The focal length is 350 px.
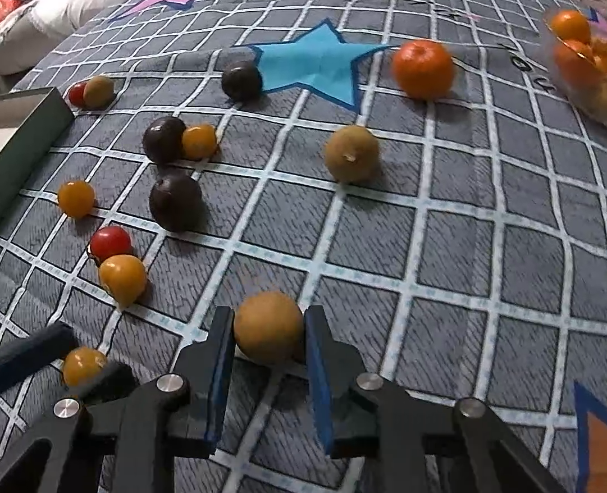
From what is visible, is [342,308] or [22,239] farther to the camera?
[22,239]

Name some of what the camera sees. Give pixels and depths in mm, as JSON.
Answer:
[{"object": "tan round fruit", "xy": [268, 334], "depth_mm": 107}, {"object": "blue star", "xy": [318, 63], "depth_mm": 212}, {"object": "loose mandarin", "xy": [423, 68], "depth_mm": 169}, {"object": "olive fruit", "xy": [351, 153], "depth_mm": 147}]

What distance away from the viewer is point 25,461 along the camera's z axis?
0.145 ft

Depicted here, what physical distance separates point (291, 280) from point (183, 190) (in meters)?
0.06

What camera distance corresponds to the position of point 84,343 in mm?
135

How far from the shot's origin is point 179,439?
0.214 feet

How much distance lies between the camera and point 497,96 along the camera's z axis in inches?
7.40

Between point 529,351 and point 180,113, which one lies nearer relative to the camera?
point 529,351

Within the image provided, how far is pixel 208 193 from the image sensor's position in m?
0.17

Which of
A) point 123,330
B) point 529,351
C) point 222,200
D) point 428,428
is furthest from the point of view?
point 222,200

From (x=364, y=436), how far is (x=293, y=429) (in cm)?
5.3

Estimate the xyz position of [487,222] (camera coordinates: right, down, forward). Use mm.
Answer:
(86, -10, 145)

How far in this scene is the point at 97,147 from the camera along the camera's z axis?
0.20 meters

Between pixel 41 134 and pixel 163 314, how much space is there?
19.3 cm

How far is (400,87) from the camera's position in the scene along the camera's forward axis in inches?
7.55

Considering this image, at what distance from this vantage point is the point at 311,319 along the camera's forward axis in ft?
0.37

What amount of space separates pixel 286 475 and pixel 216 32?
0.33 metres

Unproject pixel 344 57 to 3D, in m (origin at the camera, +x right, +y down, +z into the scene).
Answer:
(0.031, -0.127, 0.209)
